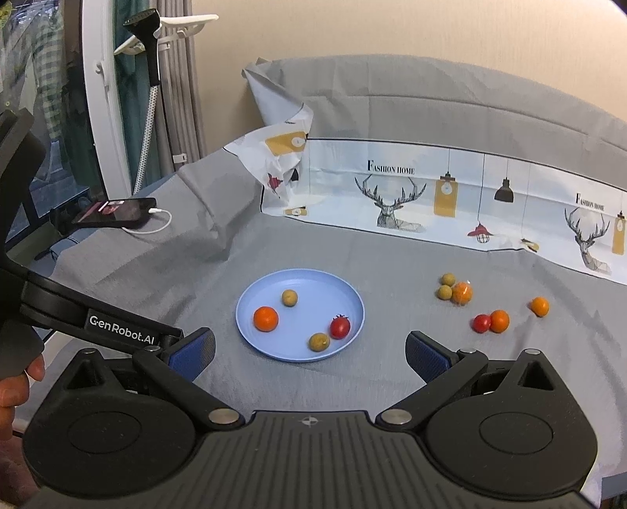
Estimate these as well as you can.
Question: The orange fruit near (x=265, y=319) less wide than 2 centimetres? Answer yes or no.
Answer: no

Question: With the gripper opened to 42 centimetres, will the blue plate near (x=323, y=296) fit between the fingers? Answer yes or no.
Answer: yes

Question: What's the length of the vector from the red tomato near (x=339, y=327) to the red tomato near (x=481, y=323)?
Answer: approximately 23.5 centimetres

